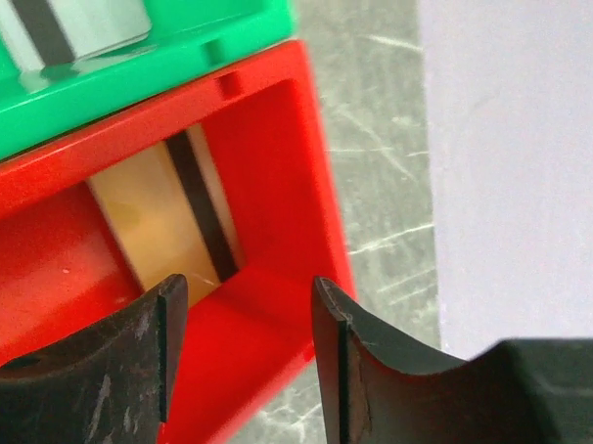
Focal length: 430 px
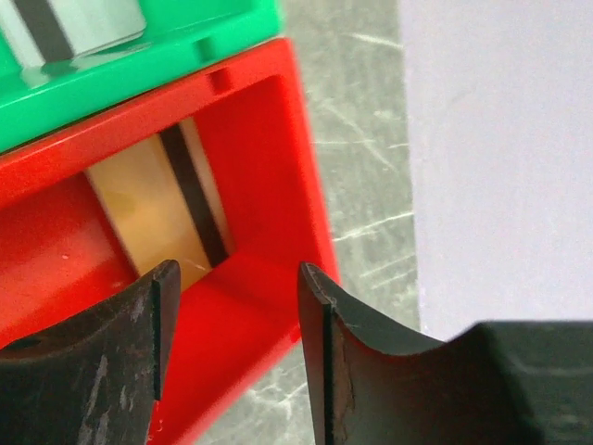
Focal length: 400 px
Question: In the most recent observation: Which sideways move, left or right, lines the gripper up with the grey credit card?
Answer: left

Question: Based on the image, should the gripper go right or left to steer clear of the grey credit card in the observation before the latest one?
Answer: right

